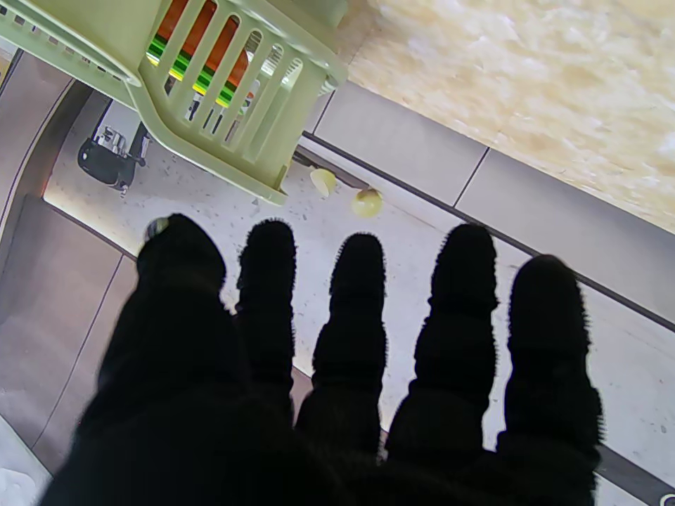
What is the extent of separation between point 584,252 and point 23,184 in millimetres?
931

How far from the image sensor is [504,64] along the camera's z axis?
0.301 m

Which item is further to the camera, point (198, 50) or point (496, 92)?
point (496, 92)

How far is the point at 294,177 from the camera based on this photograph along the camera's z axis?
1.944ft

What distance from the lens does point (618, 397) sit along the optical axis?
0.469 metres

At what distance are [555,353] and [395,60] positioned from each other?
38.4cm

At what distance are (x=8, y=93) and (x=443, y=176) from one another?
814 millimetres

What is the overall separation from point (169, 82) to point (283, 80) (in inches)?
3.76

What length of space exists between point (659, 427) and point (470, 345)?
54.4cm

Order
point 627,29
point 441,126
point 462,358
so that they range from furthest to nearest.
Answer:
1. point 441,126
2. point 627,29
3. point 462,358

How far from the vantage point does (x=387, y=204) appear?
55.3 centimetres

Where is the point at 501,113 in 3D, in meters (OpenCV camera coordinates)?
(0.166, -0.141, 0.384)

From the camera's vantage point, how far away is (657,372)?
45.8 cm

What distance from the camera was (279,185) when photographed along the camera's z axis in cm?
35.6

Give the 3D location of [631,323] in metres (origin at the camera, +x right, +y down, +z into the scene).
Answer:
(0.372, 0.089, 0.467)

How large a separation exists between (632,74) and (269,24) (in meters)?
0.267

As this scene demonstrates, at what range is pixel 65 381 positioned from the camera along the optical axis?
0.735 meters

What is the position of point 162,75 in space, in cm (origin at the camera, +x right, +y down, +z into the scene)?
(-13.3, -13.5, 29.9)

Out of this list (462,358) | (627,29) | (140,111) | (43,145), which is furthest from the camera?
(43,145)

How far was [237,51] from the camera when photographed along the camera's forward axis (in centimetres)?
32.1

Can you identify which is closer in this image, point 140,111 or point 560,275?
point 560,275

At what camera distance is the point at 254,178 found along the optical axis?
34.7 centimetres

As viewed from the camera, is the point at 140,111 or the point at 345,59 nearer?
the point at 140,111
